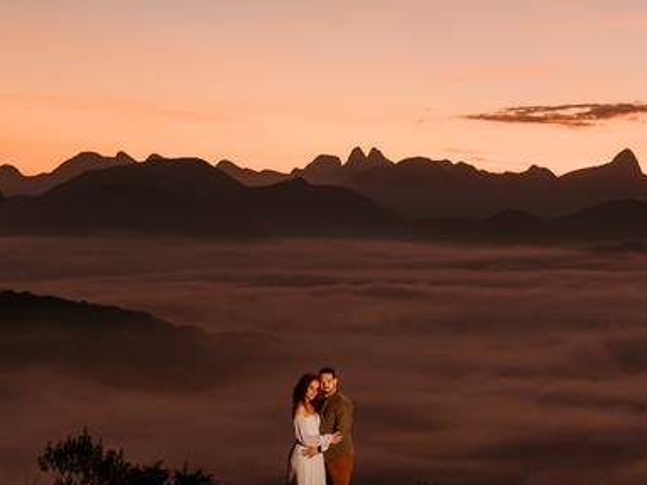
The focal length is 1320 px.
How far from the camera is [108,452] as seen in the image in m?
21.4

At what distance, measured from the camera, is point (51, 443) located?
21225 millimetres

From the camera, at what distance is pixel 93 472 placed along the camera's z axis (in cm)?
2062

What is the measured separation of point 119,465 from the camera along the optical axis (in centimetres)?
2089
